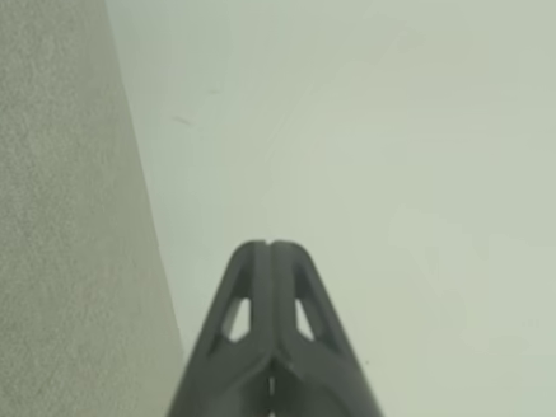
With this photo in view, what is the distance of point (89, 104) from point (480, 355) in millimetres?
555

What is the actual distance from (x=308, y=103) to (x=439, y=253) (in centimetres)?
22.1

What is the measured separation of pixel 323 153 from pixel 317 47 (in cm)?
11.4

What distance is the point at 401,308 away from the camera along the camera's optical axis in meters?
0.71

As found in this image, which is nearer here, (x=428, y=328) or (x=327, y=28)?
(x=327, y=28)

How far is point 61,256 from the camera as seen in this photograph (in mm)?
303

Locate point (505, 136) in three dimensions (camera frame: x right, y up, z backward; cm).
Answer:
(22.7, 7.2, -63.3)

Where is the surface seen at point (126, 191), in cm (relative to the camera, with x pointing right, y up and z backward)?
(-10.5, 1.2, -42.4)

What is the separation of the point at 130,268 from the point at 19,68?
0.20 metres

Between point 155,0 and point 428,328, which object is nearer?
point 155,0

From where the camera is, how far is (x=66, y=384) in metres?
0.31

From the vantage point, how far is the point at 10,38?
24.7 centimetres

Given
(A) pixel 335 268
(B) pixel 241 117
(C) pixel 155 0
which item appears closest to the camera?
(C) pixel 155 0

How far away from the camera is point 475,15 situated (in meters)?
0.57

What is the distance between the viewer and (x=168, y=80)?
605 millimetres

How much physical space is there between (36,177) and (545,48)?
19.38 inches

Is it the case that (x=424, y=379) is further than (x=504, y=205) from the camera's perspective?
Yes

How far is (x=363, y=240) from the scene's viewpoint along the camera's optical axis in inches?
27.65

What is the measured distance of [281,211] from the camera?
2.261ft

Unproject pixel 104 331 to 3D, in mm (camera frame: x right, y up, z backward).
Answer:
(-104, -74, -366)

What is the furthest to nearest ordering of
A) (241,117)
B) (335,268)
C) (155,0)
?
(335,268) → (241,117) → (155,0)

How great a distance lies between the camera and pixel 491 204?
2.197 ft

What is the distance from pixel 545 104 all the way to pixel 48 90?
0.49m
